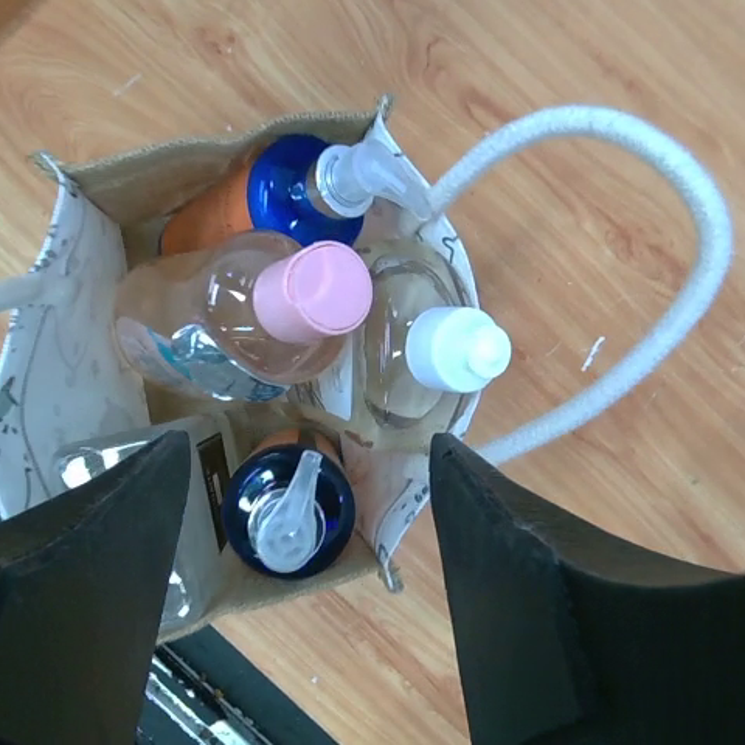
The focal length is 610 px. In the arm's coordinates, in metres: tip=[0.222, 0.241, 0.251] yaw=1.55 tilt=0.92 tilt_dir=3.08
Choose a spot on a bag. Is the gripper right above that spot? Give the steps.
Bag: pixel (61, 391)
Going straight down, the gripper lands at: (305, 426)
Gap right in the image ~ -0.107 m
Gap up in the image ~ 0.016 m
Image right, in the arm's axes = (cos(yaw), sin(yaw)) = (cos(1.55), sin(1.55)) = (0.021, 1.000)
Image up, in the arm's axes = (-sin(yaw), cos(yaw)) = (-1.000, 0.021)
Move = gap right * image right + gap up * image up = -0.107 * (0.021, 1.000) + 0.016 * (-1.000, 0.021) = (-0.018, -0.107) m
Target = tip + move = (0.222, 0.241) + (-0.018, -0.107) = (0.204, 0.134) m
Length of the move = sqrt((-0.018)**2 + (-0.107)**2) = 0.109 m
Lined up (within 0.02 m)? 0.109 >= 0.02, so no
